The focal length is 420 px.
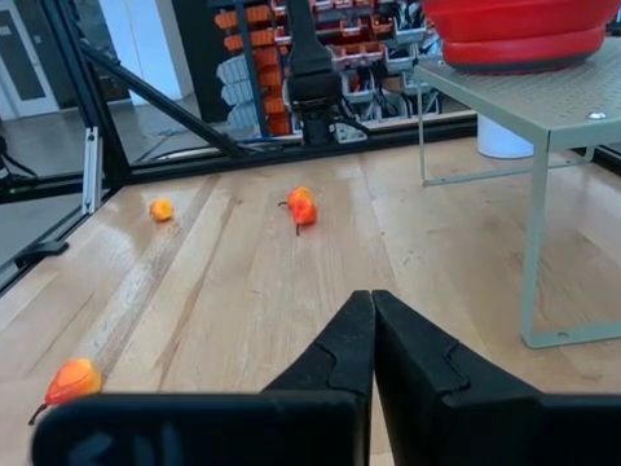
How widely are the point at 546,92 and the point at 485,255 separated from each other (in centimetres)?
15.9

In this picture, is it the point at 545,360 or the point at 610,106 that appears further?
the point at 545,360

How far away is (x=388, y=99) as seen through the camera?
2432 mm

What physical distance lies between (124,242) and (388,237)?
1.117ft

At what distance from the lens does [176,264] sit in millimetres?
473

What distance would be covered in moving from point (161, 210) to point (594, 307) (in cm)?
51.5

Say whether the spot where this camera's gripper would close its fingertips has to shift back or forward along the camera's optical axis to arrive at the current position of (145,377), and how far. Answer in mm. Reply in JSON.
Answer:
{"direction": "forward", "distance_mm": 214}

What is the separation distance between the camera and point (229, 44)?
110.44 inches

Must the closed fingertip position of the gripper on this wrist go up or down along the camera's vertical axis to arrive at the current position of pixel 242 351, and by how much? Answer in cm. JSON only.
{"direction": "down", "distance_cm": 7.5}

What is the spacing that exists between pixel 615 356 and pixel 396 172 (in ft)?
1.312

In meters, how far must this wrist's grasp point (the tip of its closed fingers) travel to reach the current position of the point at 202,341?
0.273

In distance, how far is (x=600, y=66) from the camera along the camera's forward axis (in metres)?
0.342

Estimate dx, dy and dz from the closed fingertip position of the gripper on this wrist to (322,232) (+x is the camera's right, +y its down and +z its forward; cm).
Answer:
(0.0, -2.0, 37.8)

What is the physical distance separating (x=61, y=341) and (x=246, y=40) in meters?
2.655

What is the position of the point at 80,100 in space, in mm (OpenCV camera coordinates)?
(-373, -215, 685)

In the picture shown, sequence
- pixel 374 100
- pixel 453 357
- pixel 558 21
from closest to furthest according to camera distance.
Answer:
pixel 453 357 < pixel 558 21 < pixel 374 100

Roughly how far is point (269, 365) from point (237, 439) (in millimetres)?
290

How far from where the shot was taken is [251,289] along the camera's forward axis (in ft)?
1.334

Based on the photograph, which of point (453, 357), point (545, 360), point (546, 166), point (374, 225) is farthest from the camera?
point (374, 225)

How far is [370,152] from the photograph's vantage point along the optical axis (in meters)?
0.724

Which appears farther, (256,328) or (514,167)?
(514,167)

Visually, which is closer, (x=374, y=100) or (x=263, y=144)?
(x=263, y=144)

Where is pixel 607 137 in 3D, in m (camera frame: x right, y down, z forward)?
(0.158, -0.051, 0.213)

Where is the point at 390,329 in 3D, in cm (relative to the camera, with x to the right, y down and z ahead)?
(1.6, 1.9, 8.1)

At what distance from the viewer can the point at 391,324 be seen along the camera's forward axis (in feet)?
0.268

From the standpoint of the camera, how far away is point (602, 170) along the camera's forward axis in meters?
0.519

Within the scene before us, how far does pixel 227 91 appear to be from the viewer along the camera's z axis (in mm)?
2929
